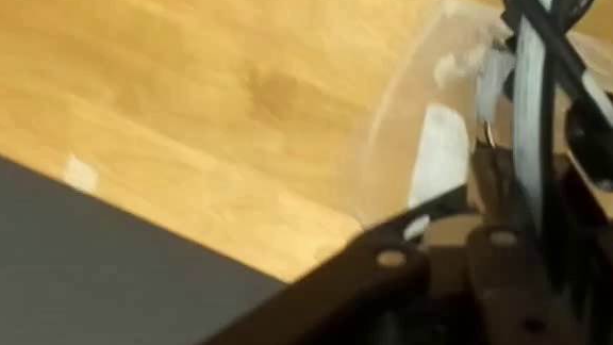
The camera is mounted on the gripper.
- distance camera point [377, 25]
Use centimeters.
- Point [377, 25] sits about 43.5 centimeters away.
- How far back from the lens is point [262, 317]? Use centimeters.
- Depth: 10.7 centimeters.
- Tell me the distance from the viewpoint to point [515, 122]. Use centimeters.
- I'd say 15.0 centimeters.
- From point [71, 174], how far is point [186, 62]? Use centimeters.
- Estimated: 14.0 centimeters.
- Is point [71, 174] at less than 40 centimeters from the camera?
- no
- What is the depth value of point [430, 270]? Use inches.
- Roughly 4.8 inches from the viewpoint.
